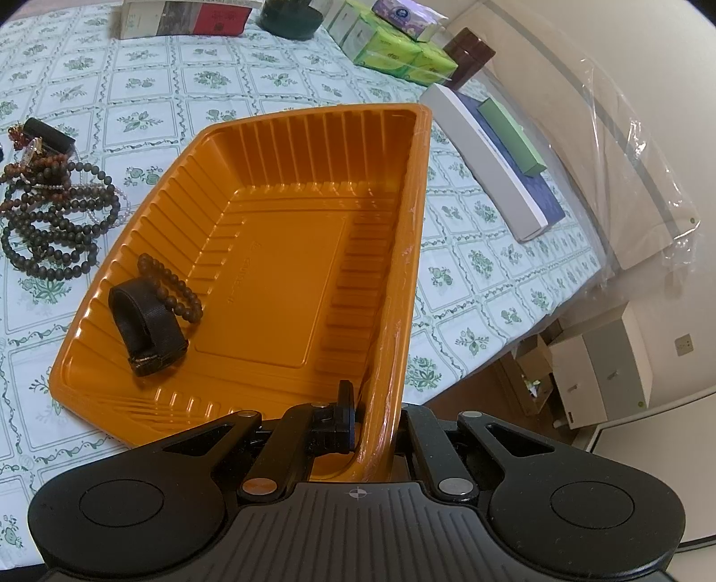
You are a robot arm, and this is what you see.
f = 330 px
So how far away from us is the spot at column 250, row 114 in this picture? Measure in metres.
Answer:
0.34 metres
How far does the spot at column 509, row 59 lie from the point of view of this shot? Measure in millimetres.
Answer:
1155 millimetres
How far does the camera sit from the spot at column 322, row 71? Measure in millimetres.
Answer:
448 millimetres
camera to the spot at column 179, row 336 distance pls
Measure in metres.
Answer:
0.19 metres
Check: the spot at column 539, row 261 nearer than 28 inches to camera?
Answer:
Yes
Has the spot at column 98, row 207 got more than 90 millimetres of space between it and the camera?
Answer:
Yes
